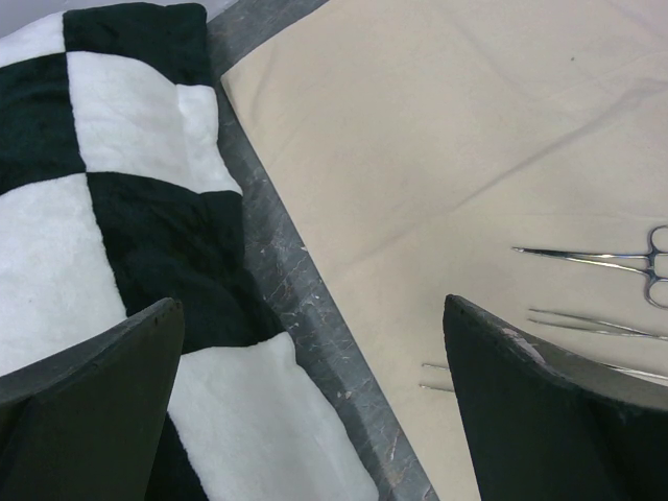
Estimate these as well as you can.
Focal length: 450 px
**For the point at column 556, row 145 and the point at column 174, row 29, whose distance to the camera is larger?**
The point at column 174, row 29.

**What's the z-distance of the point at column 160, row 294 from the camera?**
About 11.6 inches.

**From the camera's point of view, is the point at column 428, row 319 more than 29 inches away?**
No.

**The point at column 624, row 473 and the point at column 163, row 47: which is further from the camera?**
The point at column 163, row 47.

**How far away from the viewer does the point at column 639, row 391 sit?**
About 2.9 inches.

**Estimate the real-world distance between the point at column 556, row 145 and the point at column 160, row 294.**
About 13.7 inches.

